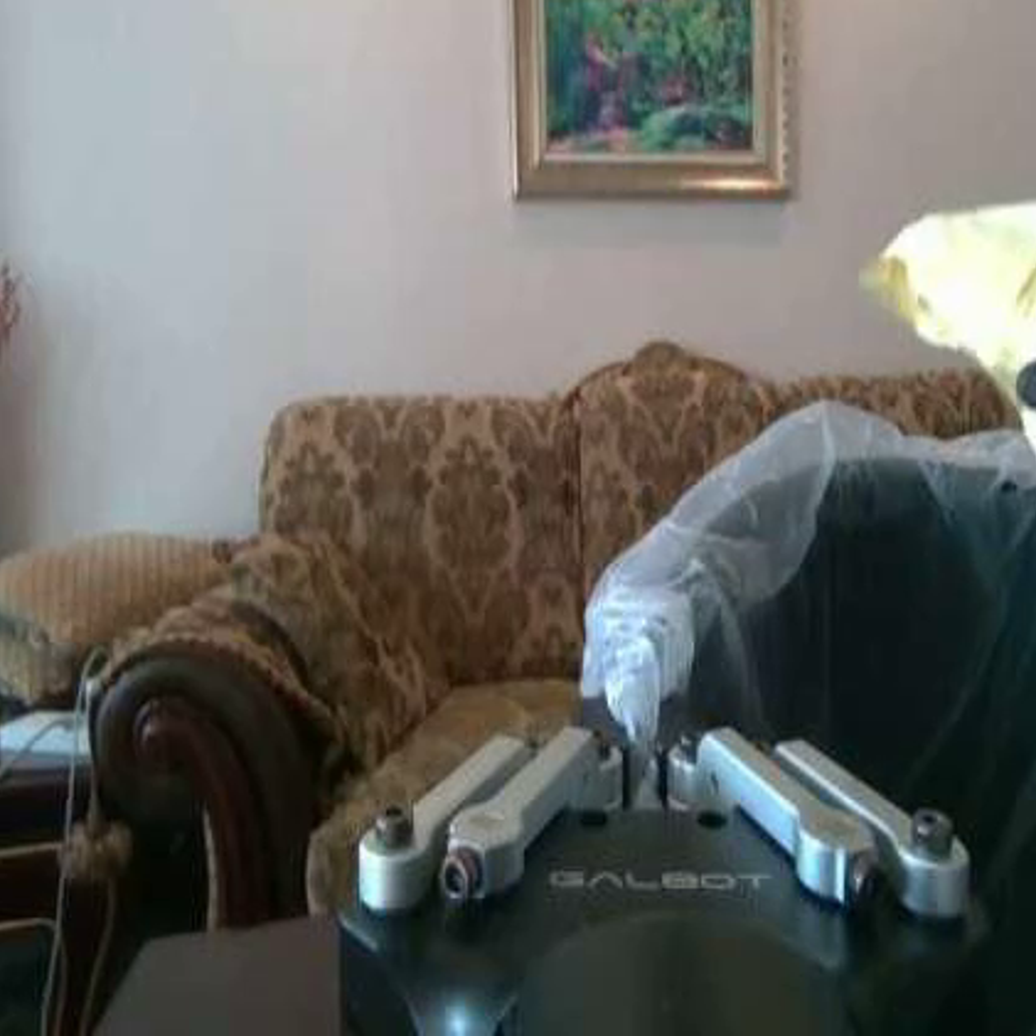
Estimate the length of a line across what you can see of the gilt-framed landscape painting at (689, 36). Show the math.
Real span ≈ 80.5 cm
Edge pixels: (513, 36), (791, 36)
Span in pixels = 791 - 513 = 278 px
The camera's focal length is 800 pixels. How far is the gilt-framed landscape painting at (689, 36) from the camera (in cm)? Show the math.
Distance from the camera = focal length × real span / span in pixels = 800 × 80.5 / 278 = 231.7 cm
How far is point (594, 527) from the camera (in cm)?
195.9
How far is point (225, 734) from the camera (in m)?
1.25
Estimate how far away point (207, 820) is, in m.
1.25
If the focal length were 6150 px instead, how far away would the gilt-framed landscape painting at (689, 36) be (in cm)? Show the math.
Distance from the camera = focal length × real span / span in pixels = 6150 × 80.5 / 278 = 1780.8 cm
